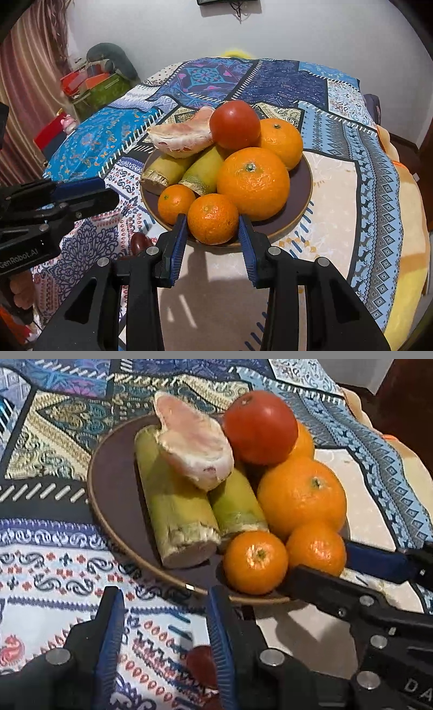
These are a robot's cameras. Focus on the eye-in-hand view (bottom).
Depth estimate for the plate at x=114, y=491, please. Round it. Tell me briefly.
From the lens, the plate at x=114, y=491 is about 19 centimeters away.
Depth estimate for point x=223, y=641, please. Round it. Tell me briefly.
From the lens, point x=223, y=641 is about 9 centimeters away.
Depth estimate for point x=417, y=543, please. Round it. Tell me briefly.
From the lens, point x=417, y=543 is about 29 centimeters away.
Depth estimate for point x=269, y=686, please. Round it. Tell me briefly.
From the lens, point x=269, y=686 is about 7 centimeters away.
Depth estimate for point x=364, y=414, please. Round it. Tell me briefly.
From the lens, point x=364, y=414 is about 52 centimeters away.
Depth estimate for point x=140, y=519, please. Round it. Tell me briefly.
From the lens, point x=140, y=519 is about 19 centimeters away.
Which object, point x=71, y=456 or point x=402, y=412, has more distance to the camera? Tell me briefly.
Of the pair point x=71, y=456 and point x=402, y=412, the one farther out is point x=402, y=412.
